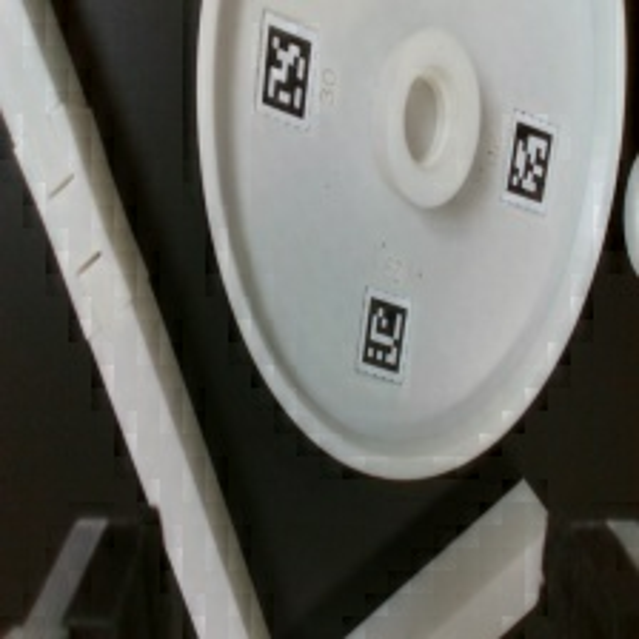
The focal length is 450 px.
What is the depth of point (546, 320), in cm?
23.7
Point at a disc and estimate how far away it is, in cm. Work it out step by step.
Pixel: (355, 292)
Edge pixels: (215, 239), (600, 239)
Apparent size = 600 - 215 = 385 px
True size ≈ 18.5 cm
Depth = focal length × true size / apparent size = 450 × 18.5 / 385 = 21.6 cm
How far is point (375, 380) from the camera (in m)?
0.23
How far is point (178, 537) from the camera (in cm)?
20.7
